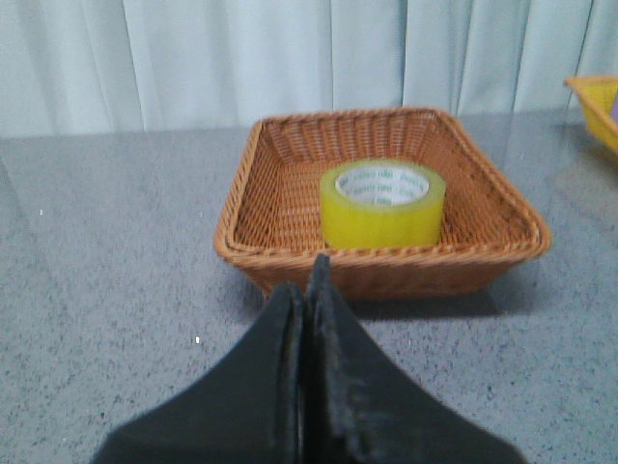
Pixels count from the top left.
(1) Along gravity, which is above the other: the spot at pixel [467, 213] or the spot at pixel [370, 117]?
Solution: the spot at pixel [370, 117]
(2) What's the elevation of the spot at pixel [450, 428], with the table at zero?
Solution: 18.9 cm
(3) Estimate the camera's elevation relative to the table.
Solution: 24.4 cm
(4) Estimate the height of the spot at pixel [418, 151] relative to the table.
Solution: 2.1 cm
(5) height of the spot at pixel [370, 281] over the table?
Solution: 3.5 cm
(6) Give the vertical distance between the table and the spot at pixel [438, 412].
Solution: 18.7 cm
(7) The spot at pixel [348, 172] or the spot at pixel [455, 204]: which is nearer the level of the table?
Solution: the spot at pixel [455, 204]
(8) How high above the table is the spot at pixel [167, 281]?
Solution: 0.0 cm
